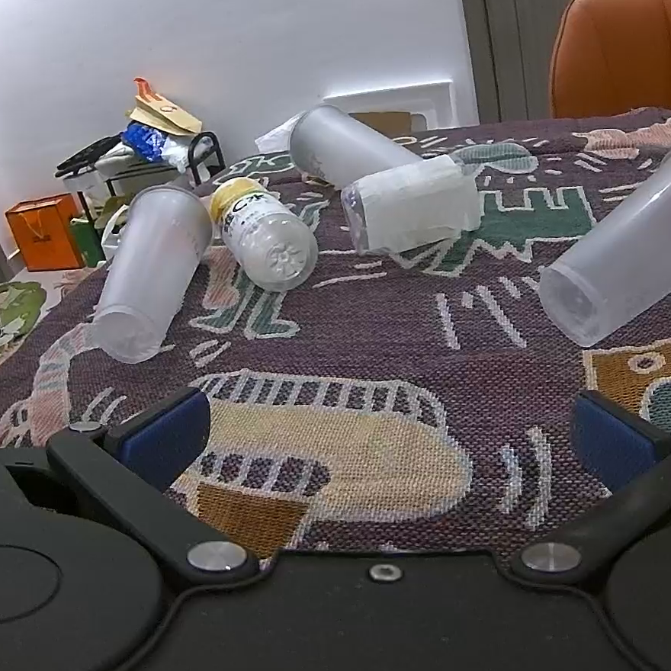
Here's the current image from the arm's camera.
In the real scene, the yellow-capped bottle seen at (x=267, y=242) and the white-wrapped bottle seen at (x=415, y=207) are separated by 12.0 cm, point to point.
